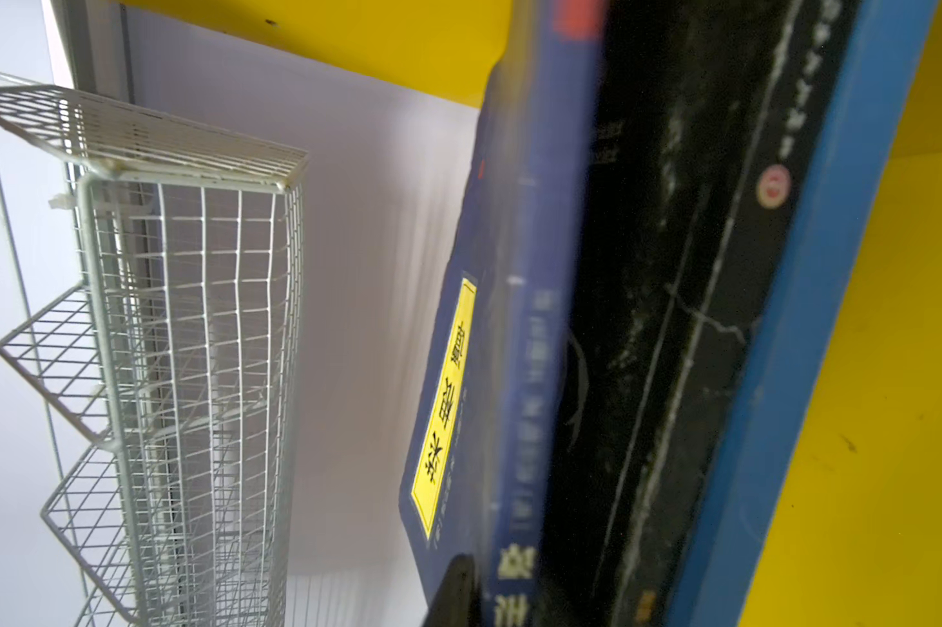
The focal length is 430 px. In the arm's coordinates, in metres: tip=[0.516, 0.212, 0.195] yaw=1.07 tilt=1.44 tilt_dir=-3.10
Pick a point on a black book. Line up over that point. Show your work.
Black book: pixel (729, 33)
Where the gripper would land: (577, 578)
Gap right in the image: about 0.076 m
Gap up in the image: about 0.074 m
Image right, in the arm's axes = (cos(yaw), sin(yaw)) = (cos(1.07), sin(1.07)) = (0.480, 0.877)
Image up, in the arm's axes = (-sin(yaw), cos(yaw)) = (-0.877, 0.480)
Move = gap right * image right + gap up * image up = 0.076 * (0.480, 0.877) + 0.074 * (-0.877, 0.480) = (-0.028, 0.102) m
New position = tip + move = (0.516, 0.212) + (-0.028, 0.102) = (0.488, 0.314) m
Length of the move = sqrt((-0.028)^2 + 0.102^2) = 0.106 m
Lined up before the move (within 0.02 m)? 0.106 >= 0.02, so no
